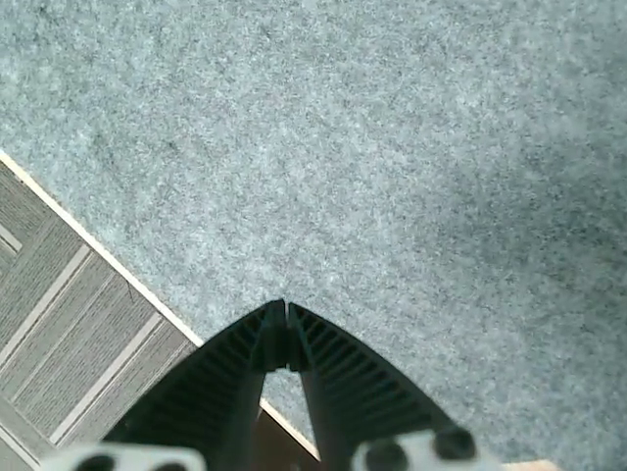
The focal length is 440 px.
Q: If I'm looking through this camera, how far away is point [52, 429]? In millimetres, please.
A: 1114
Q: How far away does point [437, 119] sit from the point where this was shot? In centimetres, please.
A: 22.9
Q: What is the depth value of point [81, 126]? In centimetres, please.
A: 26.1
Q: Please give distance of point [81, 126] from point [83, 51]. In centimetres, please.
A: 4.2
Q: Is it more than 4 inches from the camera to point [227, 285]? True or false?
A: true
